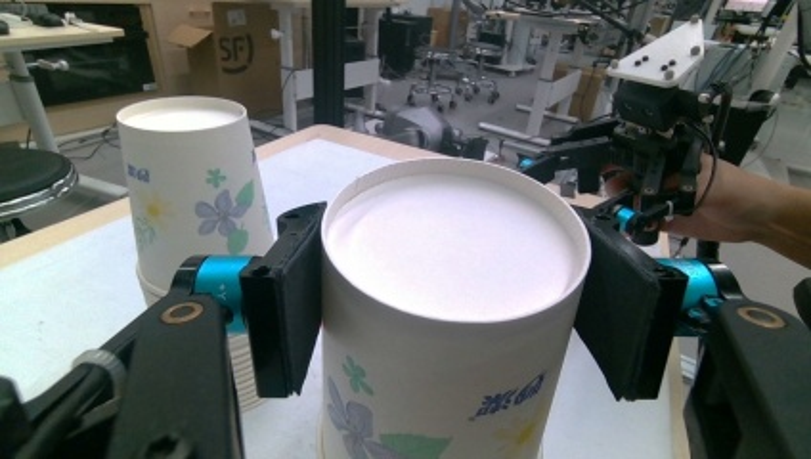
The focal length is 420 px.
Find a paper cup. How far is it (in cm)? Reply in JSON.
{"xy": [458, 249], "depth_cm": 8.9}
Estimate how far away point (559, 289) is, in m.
0.080
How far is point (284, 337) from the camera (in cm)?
7.7
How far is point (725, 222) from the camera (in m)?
0.323
